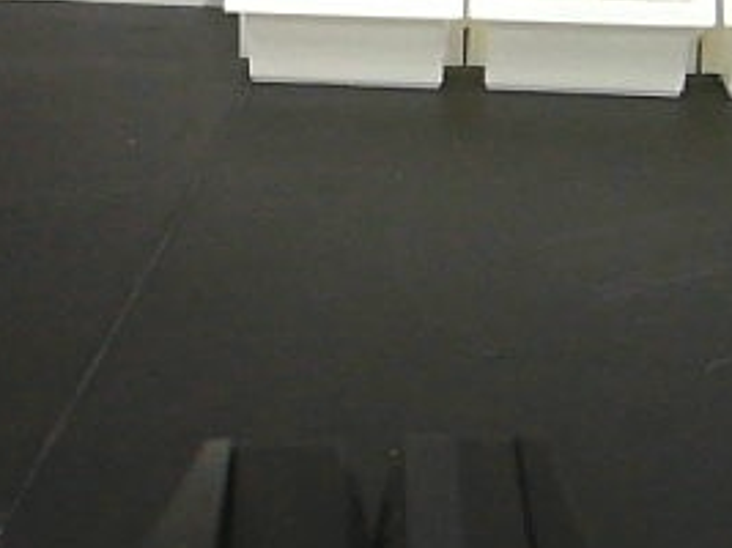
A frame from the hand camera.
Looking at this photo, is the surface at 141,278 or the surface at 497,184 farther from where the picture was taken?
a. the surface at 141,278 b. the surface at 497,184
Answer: b.
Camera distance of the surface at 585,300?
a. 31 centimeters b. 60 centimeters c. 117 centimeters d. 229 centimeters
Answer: b.
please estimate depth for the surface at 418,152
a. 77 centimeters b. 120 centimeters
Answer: a.
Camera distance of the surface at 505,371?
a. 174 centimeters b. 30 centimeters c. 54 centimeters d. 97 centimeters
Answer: c.
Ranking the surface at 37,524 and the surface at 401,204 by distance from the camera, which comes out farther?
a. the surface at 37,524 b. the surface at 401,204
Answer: b.
